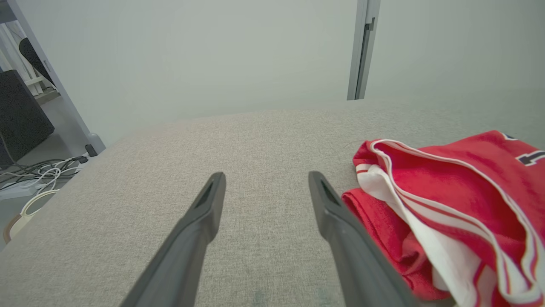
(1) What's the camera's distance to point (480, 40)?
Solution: 632 mm.
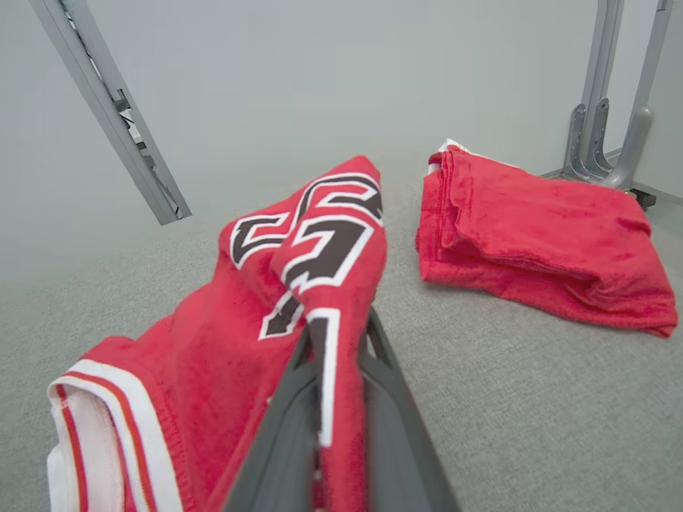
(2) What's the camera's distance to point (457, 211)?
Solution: 238 mm.
